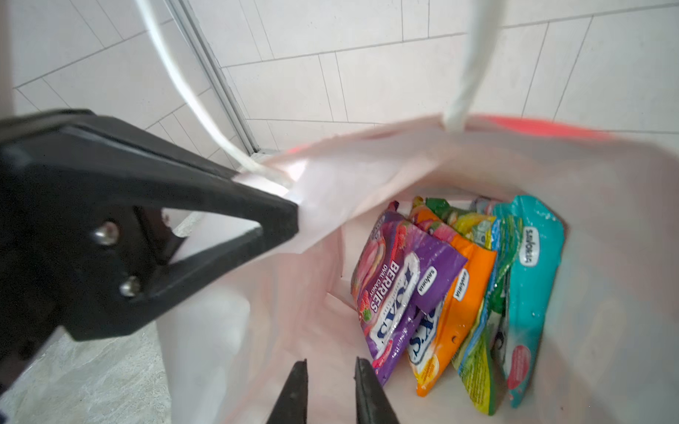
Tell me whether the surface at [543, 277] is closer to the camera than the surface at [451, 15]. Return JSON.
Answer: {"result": true}
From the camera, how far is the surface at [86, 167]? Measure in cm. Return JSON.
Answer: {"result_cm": 7.3}
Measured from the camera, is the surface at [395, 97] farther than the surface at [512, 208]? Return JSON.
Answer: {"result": true}
